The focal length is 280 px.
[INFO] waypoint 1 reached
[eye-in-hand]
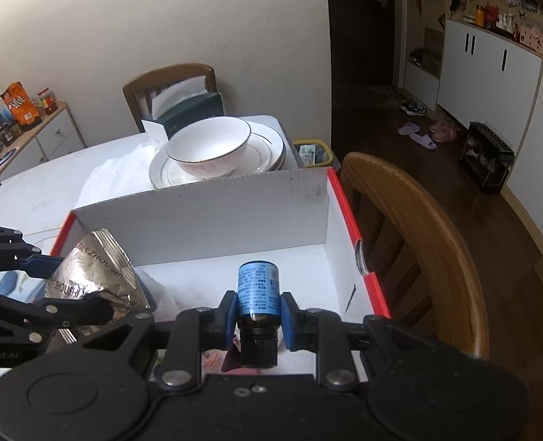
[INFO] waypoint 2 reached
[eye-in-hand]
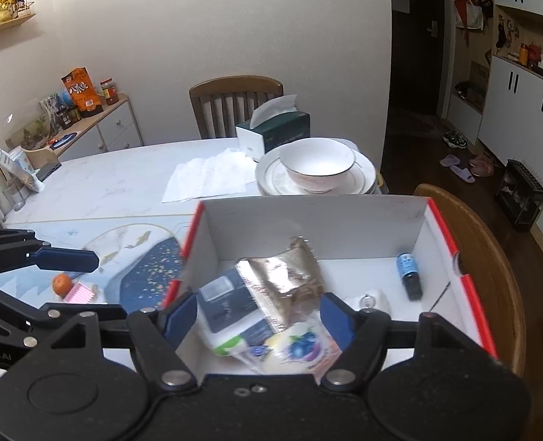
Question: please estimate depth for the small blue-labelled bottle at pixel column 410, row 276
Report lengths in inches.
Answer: Around 12.6 in.

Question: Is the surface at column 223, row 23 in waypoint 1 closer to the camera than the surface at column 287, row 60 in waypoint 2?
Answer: Yep.

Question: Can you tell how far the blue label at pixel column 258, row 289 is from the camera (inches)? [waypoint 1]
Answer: Around 5.4 in.

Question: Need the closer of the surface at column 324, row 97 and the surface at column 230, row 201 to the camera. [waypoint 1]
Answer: The surface at column 230, row 201.

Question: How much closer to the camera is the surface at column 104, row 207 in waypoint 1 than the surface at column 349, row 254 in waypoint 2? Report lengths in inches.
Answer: 4.5 in.

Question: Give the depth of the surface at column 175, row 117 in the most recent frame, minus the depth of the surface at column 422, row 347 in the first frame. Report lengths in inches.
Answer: 49.1 in.

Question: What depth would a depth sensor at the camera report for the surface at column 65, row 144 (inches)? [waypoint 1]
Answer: Around 41.6 in.

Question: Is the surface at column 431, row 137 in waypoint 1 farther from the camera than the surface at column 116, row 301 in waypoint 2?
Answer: Yep.

